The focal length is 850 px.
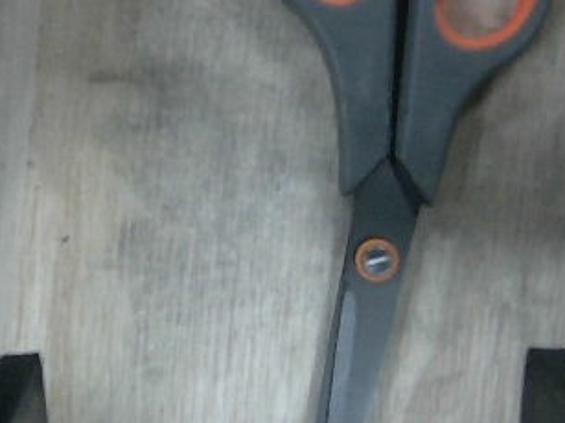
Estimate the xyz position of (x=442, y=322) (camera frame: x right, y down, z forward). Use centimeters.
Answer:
(3.8, 2.7, 21.1)

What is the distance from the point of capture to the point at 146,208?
0.203 meters

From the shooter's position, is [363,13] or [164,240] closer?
[363,13]

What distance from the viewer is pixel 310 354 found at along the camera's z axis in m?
0.213

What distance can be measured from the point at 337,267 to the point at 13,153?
8.1 centimetres

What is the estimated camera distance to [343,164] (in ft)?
0.633

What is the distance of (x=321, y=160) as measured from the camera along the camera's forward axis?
203 millimetres

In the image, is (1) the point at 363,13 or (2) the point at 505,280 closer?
(1) the point at 363,13

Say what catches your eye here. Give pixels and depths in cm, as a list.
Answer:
- scissors [402, 124]: 18.8 cm

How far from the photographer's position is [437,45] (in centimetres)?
18.4

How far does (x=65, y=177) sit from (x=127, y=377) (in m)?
0.052

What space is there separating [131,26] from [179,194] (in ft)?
0.135

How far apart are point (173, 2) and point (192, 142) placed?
0.108ft

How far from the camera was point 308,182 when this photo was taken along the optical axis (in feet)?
0.668

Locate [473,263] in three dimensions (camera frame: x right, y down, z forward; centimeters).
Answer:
(4.5, 1.2, 20.9)

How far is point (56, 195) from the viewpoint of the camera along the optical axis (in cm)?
19.9

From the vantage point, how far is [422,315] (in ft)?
0.691
